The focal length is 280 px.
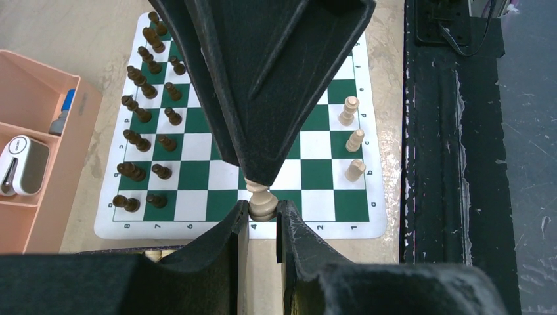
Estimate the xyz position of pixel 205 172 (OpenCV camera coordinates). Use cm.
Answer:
(-9.3, 1.5, 33.9)

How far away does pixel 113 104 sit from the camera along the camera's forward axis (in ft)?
1.244

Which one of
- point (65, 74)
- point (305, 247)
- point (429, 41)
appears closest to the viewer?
point (305, 247)

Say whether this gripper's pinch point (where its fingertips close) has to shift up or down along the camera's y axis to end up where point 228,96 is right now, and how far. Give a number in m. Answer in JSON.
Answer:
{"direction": "up", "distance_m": 0.048}

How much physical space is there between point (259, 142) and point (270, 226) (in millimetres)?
223

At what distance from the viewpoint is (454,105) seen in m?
0.347

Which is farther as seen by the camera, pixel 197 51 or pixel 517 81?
pixel 517 81

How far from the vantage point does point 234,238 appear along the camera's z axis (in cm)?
10.0

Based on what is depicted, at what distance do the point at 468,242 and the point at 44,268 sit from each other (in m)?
0.351

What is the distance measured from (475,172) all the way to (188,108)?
356mm

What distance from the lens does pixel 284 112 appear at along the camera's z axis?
4.29 inches

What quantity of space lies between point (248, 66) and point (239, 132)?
24 millimetres

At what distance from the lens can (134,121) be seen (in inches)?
14.46

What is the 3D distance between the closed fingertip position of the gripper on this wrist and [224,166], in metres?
0.202

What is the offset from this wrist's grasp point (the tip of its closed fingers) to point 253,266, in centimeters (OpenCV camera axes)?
(-2.4, 8.9, 15.6)

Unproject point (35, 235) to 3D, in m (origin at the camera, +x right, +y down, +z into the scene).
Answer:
(-0.258, 0.078, 0.290)

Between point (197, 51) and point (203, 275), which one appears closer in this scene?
point (203, 275)

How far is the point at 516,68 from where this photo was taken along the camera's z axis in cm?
35.6

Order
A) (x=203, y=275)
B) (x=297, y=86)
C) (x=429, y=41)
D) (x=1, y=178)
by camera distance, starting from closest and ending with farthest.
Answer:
(x=203, y=275) → (x=297, y=86) → (x=1, y=178) → (x=429, y=41)

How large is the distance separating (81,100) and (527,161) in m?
0.535

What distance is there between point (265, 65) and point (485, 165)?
0.323m

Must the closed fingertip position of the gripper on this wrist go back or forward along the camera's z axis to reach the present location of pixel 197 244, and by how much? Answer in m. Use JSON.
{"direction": "back", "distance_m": 0.059}

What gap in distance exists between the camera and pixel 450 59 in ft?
1.208

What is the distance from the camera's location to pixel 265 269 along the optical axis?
30.2cm

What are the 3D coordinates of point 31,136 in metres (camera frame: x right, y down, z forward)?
(-0.285, -0.027, 0.316)

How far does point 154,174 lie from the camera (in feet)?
1.124
